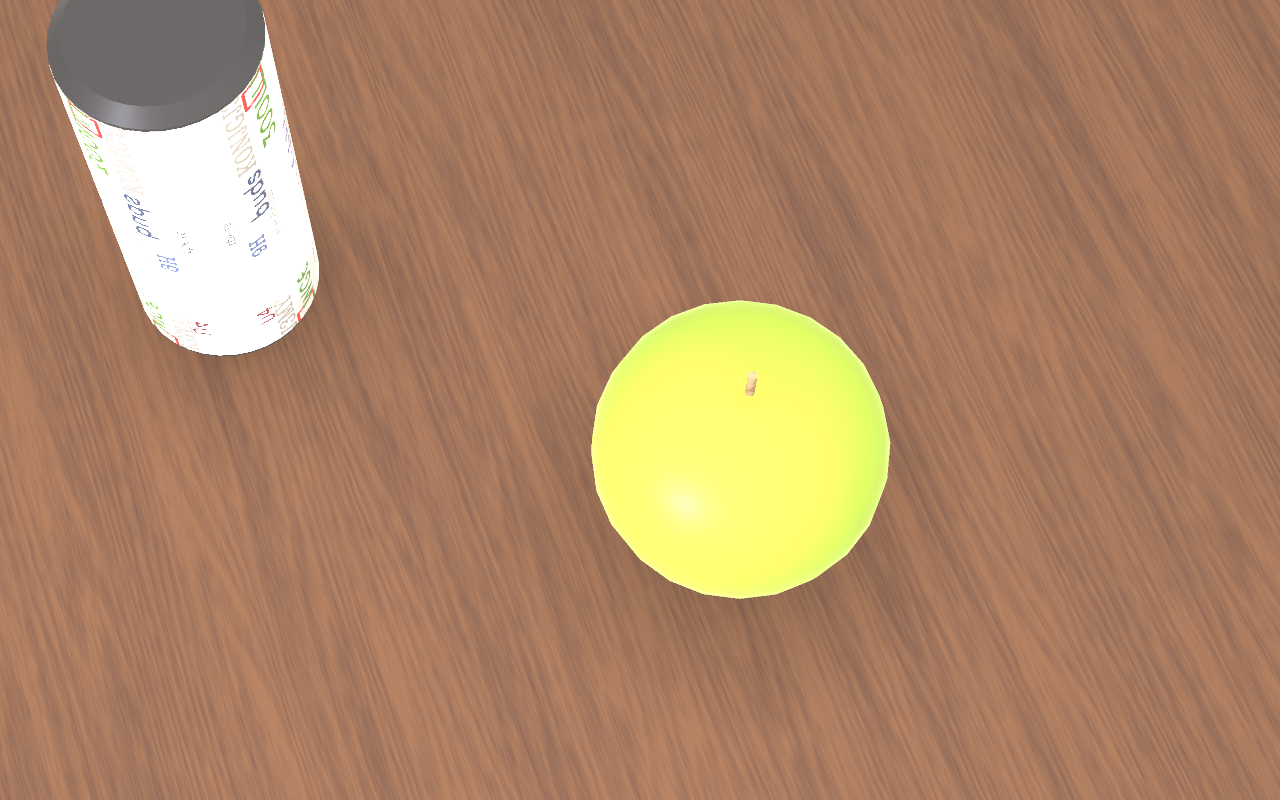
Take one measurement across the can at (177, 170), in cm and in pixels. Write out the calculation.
Physical size ≈ 5.1 cm
Edge pixels: (97, 189), (292, 145)
Apparent size = √((292 − 97)² + (189 − 145)²) = 200 px
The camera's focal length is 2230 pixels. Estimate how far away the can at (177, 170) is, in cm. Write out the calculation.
Distance from the camera = focal length × physical size / apparent size = 2230 × 5.1 / 200 = 56.9 cm
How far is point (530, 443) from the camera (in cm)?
64.2
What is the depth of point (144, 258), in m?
0.599
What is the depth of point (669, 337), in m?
0.585
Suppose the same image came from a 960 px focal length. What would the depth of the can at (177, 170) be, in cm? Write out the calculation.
Distance from the camera = focal length × physical size / apparent size = 960 × 5.1 / 200 = 24.5 cm
